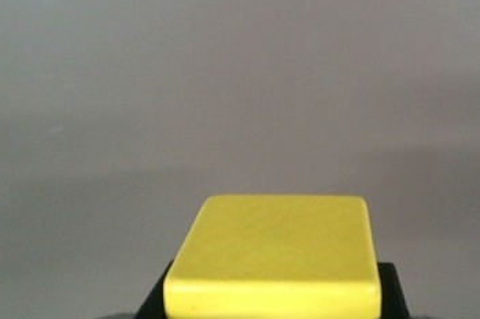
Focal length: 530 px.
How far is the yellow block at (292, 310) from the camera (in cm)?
12.4
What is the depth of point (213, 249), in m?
0.138
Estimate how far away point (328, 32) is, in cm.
33.9
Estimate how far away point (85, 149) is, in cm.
34.7
